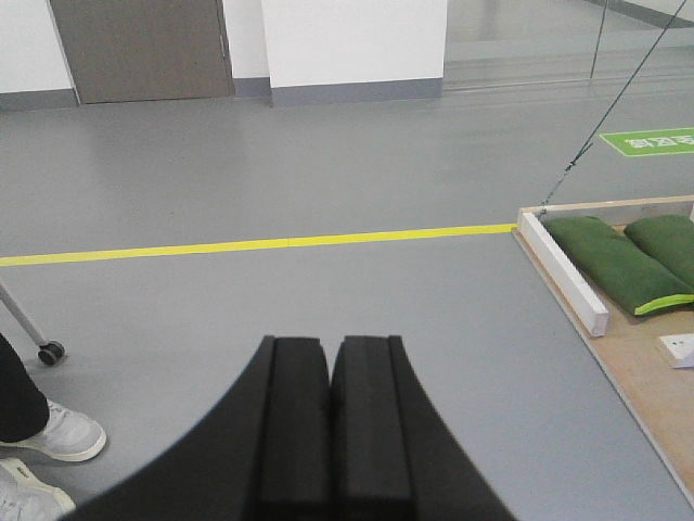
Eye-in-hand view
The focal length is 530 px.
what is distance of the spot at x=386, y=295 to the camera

1.52m

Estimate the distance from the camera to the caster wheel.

1.34m

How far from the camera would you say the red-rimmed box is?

I can't answer that: there isn't a red-rimmed box in the photo.

